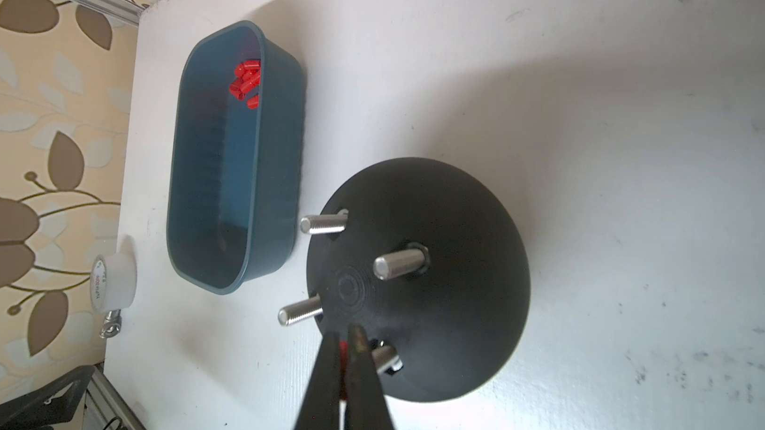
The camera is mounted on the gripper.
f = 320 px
(1) find the forward offset of the blue tray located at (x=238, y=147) from the fingertips along the gripper's axis
No need to be exact. Say it as you would aloud.
Solution: Twelve inches
(2) What's the lateral misalignment of the blue tray relative to the jaws? No need to be exact. Say it as you would aloud.
Solution: Five inches to the left
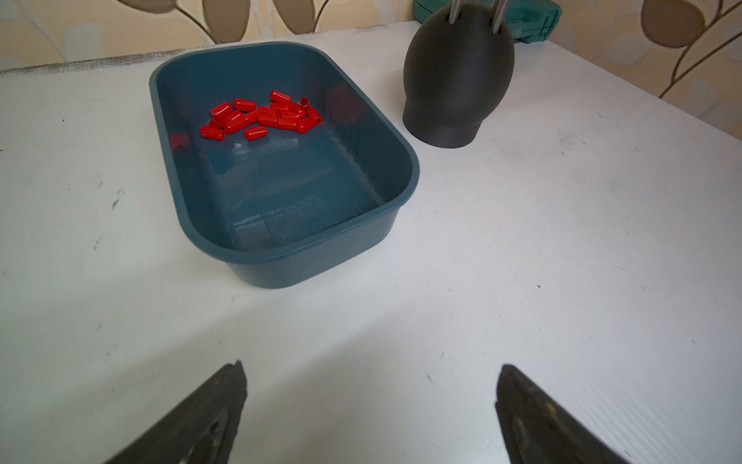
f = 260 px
(3) find the forward offset of the blue tray located at (x=287, y=202) from the fingertips along the gripper's axis
No need to be exact. Say it as you would aloud.
Solution: Seven inches
(4) What's the lateral misalignment of the blue tray located at (x=287, y=202) relative to the jaws? No need to be exact. Say it as you would aloud.
Solution: Three inches to the left
